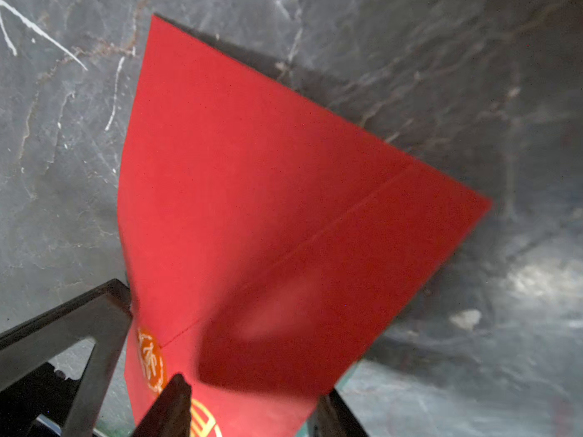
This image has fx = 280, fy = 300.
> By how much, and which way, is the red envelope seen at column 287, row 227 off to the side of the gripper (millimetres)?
Looks like 10 millimetres right.
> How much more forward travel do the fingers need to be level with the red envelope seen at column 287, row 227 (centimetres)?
Around 1.5 centimetres forward.
